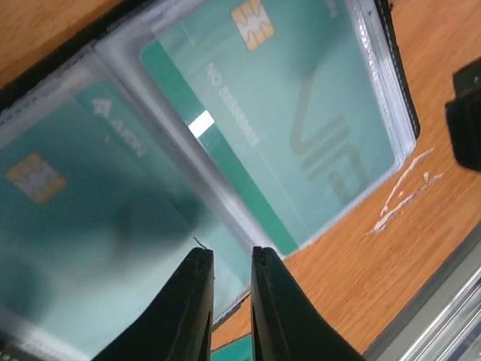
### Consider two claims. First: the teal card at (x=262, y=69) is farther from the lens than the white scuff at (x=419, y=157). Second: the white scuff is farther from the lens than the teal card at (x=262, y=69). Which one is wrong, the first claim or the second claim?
the first claim

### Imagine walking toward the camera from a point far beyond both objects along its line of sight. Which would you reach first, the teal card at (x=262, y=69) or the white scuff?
the white scuff

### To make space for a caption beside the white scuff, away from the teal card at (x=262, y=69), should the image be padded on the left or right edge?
right

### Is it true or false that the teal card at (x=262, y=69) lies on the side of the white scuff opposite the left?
false

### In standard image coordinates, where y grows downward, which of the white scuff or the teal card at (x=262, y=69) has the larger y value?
the white scuff

